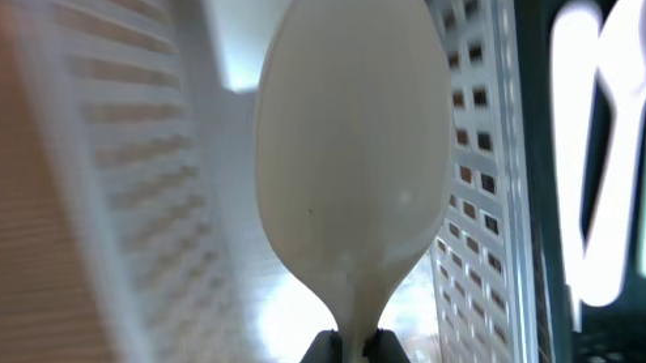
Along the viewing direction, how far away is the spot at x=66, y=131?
Around 0.206 m.

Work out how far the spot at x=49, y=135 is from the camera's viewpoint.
Around 0.206 m.

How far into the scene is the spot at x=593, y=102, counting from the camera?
Around 0.195 m.

